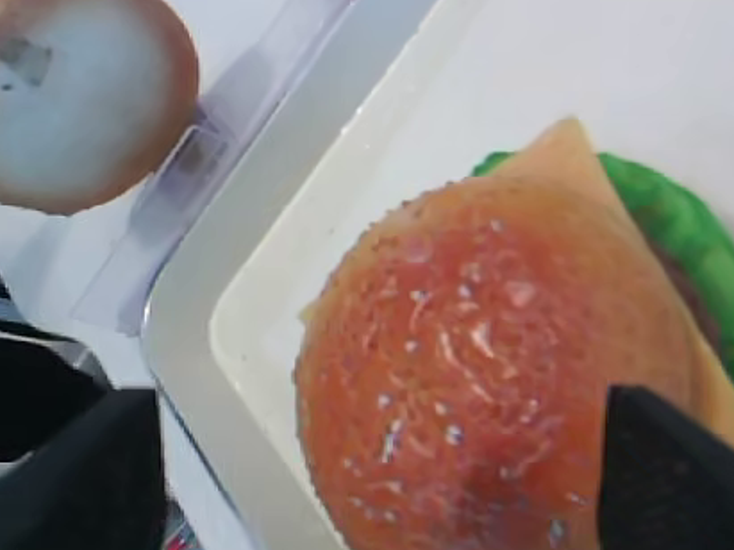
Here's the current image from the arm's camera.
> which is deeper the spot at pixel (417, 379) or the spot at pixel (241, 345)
spot at pixel (241, 345)
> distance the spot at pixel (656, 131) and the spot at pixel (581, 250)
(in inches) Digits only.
4.0
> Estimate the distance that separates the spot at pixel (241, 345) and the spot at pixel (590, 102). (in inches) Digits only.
6.0
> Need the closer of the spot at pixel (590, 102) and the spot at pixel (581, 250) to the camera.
spot at pixel (581, 250)
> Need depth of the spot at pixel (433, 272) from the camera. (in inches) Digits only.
6.3
